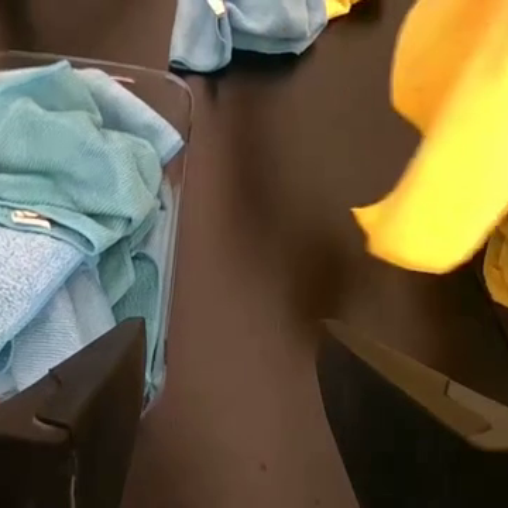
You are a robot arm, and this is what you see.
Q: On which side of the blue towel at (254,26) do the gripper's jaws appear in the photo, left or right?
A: left
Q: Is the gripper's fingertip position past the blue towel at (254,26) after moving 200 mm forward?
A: no
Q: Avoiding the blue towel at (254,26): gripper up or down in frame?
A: down
